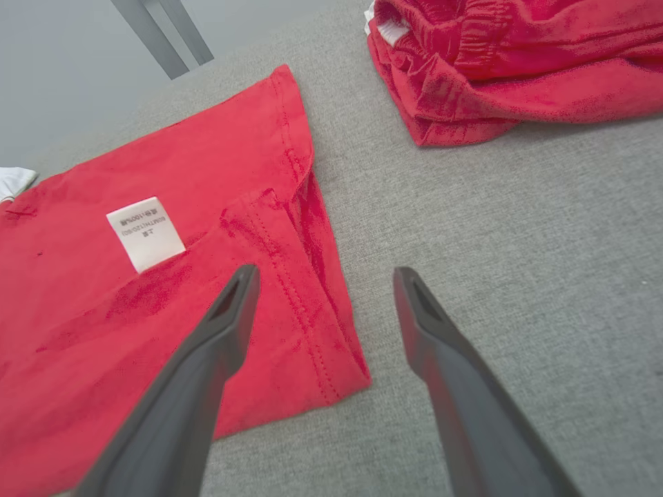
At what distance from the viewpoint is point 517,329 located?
12.9 cm

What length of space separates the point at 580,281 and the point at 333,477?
0.384 feet

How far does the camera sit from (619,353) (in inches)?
4.61

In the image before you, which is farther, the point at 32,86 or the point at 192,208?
the point at 32,86

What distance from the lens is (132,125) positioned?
0.307 metres

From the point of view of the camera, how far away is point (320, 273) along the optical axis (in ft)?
0.509

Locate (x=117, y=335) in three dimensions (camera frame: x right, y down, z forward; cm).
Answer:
(-11.2, 4.6, 17.1)

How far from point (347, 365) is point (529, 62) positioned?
0.162m

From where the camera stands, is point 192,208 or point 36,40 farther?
point 36,40

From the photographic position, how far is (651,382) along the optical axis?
111 mm

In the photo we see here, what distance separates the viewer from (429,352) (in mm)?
80

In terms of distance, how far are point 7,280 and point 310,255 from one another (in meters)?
0.238

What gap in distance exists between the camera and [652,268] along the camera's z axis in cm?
12.5

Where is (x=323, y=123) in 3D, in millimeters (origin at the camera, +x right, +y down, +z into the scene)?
(-5, -79, 213)

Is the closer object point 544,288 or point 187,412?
point 187,412

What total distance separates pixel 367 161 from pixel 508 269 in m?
0.089

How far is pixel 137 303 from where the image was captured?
0.174 meters

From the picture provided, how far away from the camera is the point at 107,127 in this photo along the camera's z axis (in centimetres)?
32.6

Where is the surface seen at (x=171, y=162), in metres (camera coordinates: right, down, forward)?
(-0.115, -0.062, 0.237)

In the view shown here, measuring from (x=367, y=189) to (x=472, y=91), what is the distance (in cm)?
6.3

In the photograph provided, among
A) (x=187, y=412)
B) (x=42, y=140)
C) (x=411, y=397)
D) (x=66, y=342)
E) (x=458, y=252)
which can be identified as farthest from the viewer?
(x=42, y=140)

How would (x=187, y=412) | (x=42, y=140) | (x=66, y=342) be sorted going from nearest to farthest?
(x=187, y=412), (x=66, y=342), (x=42, y=140)

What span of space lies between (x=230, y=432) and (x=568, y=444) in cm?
12.2
